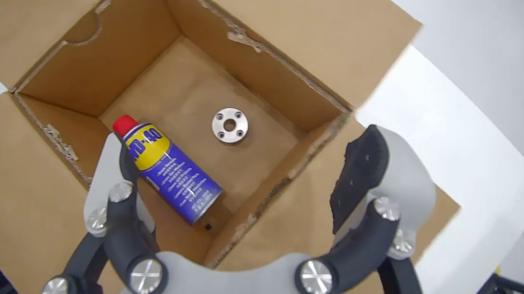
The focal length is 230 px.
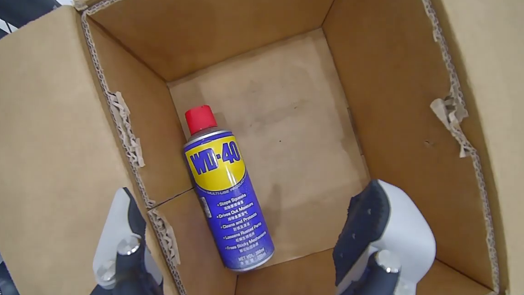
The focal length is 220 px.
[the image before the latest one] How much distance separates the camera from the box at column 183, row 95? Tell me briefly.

39.7 cm from the camera.

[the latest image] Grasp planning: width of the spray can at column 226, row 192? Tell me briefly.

6.3 cm, roughly.

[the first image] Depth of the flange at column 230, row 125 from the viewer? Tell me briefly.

Around 37.2 cm.

